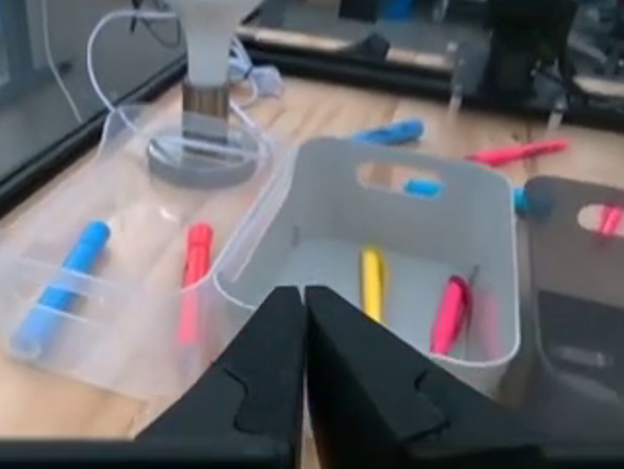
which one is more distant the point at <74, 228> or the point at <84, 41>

point at <84, 41>

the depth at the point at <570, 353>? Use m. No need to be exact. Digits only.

0.40

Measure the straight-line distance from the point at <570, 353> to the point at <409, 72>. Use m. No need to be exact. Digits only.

0.47

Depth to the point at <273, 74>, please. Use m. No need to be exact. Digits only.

0.72

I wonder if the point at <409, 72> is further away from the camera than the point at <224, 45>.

yes

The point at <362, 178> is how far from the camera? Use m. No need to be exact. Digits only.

0.45

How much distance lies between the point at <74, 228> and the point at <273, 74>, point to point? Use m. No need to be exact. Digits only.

0.35

